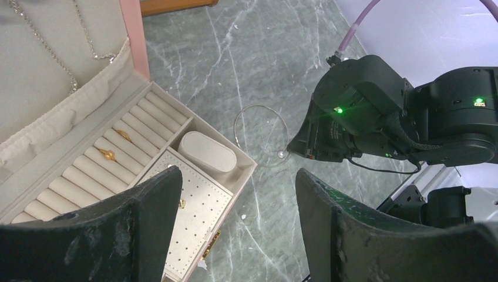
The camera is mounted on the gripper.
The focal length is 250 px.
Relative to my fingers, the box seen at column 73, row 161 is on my left.
